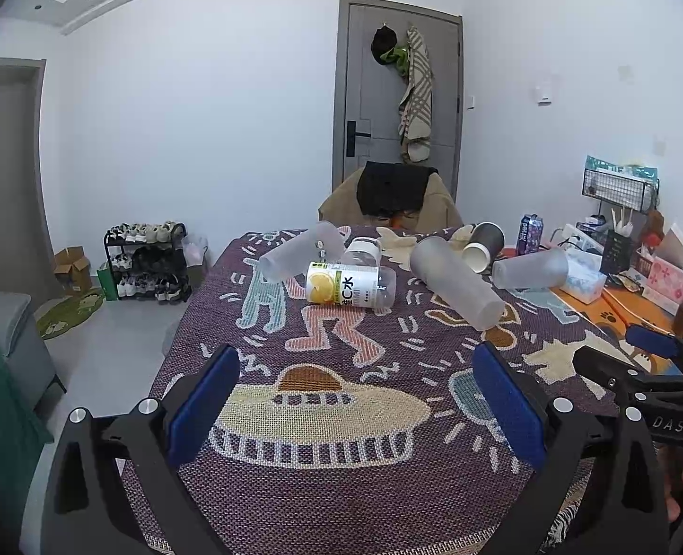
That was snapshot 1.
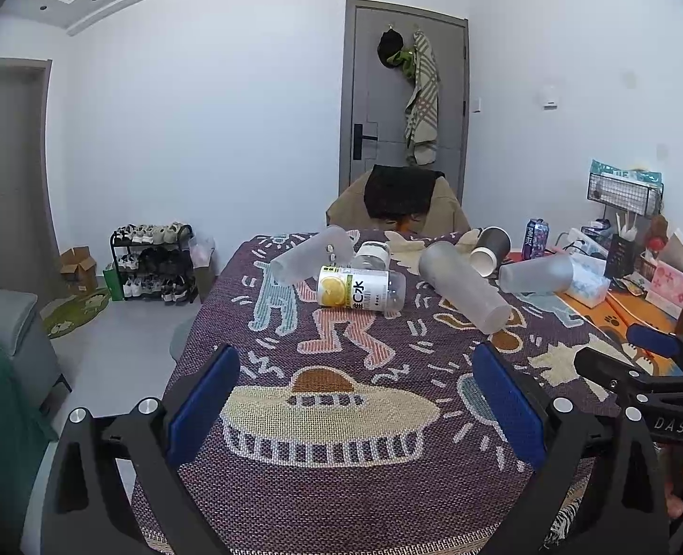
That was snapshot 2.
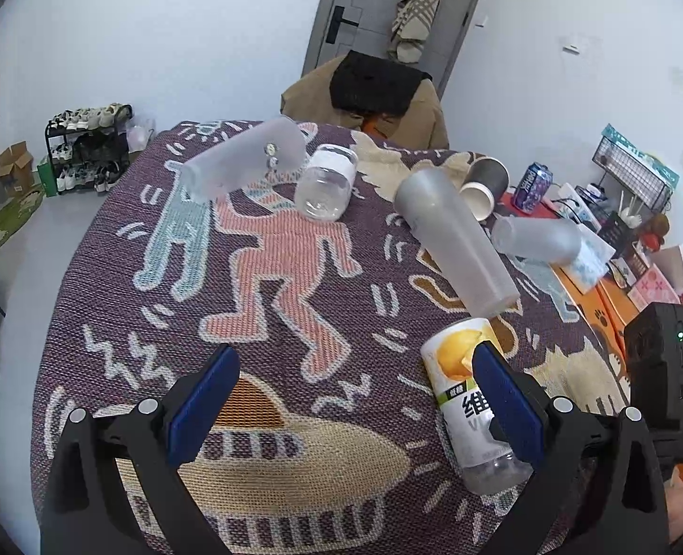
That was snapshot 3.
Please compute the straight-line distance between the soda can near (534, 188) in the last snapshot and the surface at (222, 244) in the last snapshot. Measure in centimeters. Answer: 59.9
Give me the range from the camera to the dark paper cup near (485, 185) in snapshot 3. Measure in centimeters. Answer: 41.4
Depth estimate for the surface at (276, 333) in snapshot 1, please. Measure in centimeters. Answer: 38.3
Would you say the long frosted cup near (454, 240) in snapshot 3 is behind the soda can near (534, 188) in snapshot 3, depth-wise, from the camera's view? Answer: No
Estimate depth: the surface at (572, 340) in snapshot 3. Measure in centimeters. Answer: 29.9
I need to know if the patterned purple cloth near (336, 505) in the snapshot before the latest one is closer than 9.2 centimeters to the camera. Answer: No
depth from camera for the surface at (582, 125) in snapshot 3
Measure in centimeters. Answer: 68.7
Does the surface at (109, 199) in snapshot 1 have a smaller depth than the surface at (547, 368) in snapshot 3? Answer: No
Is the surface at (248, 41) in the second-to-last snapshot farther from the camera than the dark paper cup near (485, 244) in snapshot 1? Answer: Yes
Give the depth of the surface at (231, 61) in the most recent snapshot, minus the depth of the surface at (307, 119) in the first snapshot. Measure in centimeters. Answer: -45.0
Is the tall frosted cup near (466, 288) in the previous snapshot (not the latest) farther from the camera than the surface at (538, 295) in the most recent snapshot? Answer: Yes
